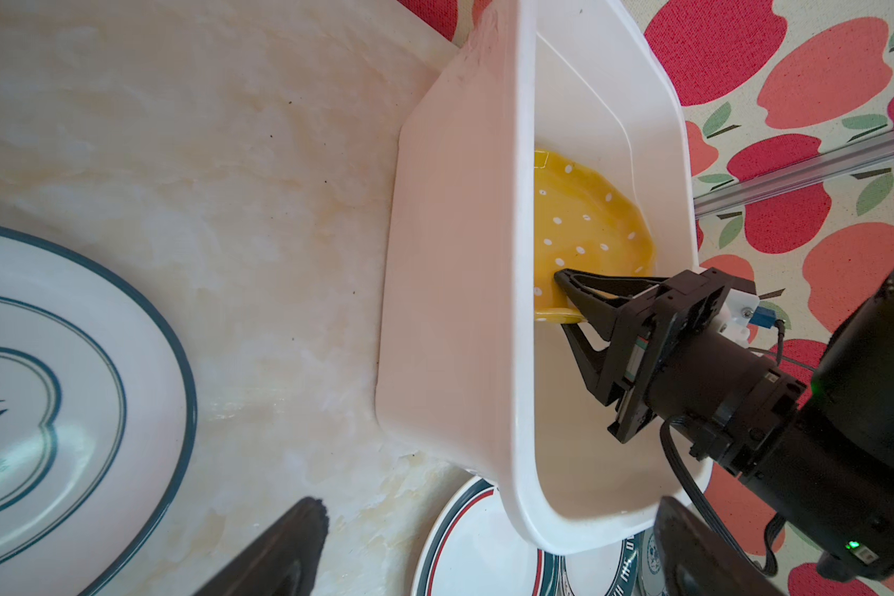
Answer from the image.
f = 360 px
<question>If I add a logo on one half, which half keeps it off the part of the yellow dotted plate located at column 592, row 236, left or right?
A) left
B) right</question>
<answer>A)</answer>
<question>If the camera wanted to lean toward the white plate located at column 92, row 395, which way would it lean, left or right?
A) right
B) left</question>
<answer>B)</answer>
